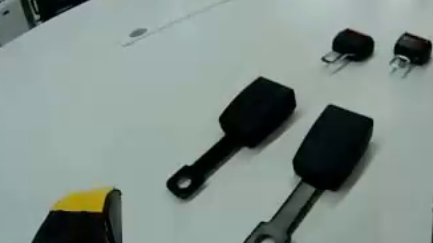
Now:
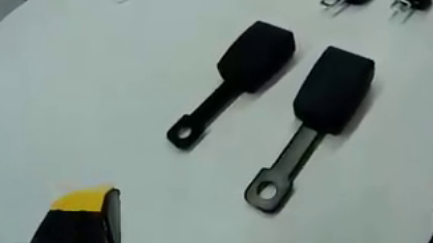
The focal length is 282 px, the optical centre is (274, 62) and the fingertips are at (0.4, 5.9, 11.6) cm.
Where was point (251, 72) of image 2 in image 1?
[252, 127]
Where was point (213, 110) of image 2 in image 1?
[213, 162]
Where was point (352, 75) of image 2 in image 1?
[351, 133]
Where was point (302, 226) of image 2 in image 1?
out of view
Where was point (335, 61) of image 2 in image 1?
[334, 120]
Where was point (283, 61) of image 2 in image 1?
[284, 118]
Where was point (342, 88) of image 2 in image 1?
[341, 146]
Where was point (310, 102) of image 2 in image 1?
[309, 159]
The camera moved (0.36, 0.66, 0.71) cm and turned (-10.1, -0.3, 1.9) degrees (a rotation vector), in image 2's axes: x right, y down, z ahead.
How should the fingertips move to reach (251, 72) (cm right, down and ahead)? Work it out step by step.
In image 1: (252, 127)
Lens distortion: small
Corrected for the turn = (252, 127) rotated by (10.1, 0.3, -1.9) degrees = (255, 77)
Disparity in y = 77 - 72 = 5 px, too small to triangulate
Depth ~ 26.1 cm
Right of the camera = (x - centre x) * depth / focal length = (251 - 274) * 26.1 / 282 = -2.1 cm
Down from the camera = (y - centre y) * depth / focal length = (72 - 62) * 26.1 / 282 = 0.9 cm
From the fingertips = (right, down, depth) - fingertips = (-2.1, 0.9, 26.1) - (0.4, 5.9, 11.6) = (-2.5, -5.0, 14.5) cm
Between the fingers? no
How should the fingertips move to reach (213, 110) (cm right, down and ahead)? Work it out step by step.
In image 1: (213, 162)
Lens distortion: small
Corrected for the turn = (213, 162) rotated by (10.1, 0.3, -1.9) degrees = (220, 111)
Disparity in x = 220 - 213 = 7 px, too small to triangulate
Depth ~ 24.9 cm
Right of the camera ~ -5.6 cm
Down from the camera ~ 4.4 cm
From the fingertips = (right, down, depth) - fingertips = (-5.6, 4.4, 24.9) - (0.4, 5.9, 11.6) = (-6.0, -1.5, 13.3) cm
Between the fingers? no
